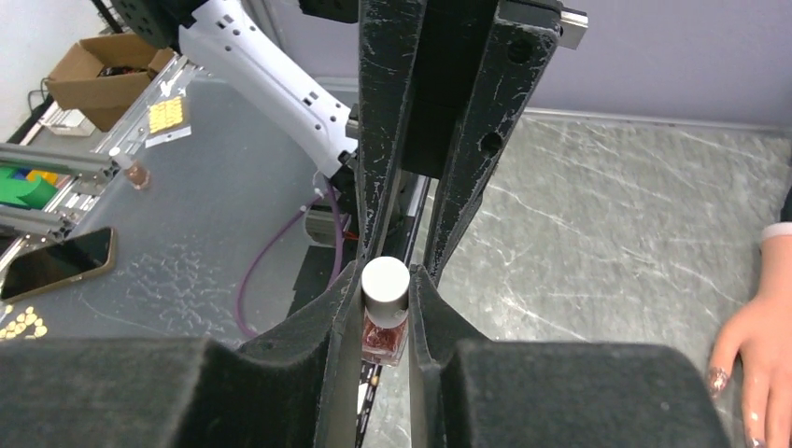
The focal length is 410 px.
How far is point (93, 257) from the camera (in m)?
0.557
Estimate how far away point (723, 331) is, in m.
0.408
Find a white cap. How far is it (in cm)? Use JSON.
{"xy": [386, 273], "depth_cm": 12.9}
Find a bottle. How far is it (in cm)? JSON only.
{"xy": [135, 173], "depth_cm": 61.4}
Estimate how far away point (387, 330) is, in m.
0.157
